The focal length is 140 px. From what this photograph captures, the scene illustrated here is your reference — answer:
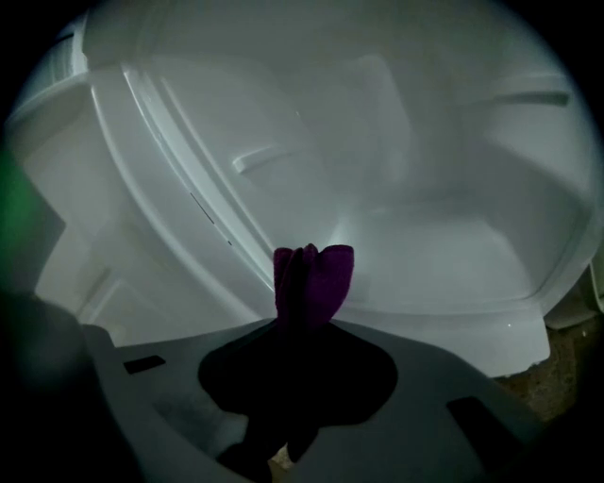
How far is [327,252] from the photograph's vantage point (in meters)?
0.090

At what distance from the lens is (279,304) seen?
82 mm

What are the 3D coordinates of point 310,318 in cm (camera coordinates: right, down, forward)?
(0.5, 4.5, 8.0)

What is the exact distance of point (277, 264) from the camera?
0.091 meters

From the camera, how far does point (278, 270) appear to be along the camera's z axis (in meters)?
0.091

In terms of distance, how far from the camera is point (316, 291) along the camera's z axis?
8.3 cm

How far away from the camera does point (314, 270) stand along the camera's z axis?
0.284ft

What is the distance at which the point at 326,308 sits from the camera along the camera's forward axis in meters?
0.081

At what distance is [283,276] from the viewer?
8.7cm

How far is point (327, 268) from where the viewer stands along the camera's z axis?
8.7cm
